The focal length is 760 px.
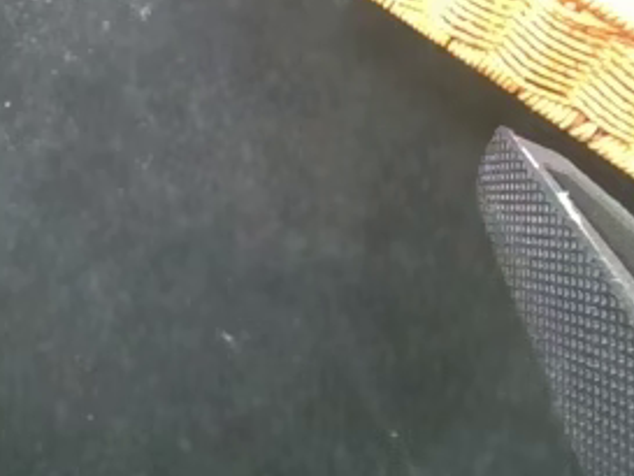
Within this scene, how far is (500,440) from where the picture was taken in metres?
0.266

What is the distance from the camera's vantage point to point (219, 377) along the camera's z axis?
26.2 centimetres

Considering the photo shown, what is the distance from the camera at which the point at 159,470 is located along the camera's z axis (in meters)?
0.250

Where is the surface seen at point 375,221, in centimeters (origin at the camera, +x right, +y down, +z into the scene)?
(2.0, -0.6, 28.6)

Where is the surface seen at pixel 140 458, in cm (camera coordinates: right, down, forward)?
(-5.9, 7.4, 25.1)

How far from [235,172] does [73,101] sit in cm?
7.3

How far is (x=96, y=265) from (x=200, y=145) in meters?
0.062

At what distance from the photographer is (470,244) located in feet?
0.940

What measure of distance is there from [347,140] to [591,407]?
0.671ft

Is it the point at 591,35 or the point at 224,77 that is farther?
the point at 224,77

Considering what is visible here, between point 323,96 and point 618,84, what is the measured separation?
0.099 meters

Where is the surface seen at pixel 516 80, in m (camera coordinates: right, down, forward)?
(0.073, -0.060, 0.302)

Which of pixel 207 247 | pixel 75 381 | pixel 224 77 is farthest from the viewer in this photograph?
pixel 224 77

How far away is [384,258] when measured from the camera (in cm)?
28.2

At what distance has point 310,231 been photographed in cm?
28.2

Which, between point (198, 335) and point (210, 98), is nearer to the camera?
point (198, 335)

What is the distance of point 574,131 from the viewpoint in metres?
0.302

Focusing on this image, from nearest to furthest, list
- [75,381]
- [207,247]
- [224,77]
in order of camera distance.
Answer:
[75,381] → [207,247] → [224,77]

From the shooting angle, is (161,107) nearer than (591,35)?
No

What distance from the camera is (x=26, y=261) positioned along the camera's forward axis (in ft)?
0.878

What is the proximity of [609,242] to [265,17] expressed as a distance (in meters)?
0.232

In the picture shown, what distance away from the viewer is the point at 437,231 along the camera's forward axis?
11.30 inches

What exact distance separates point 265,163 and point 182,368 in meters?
0.083
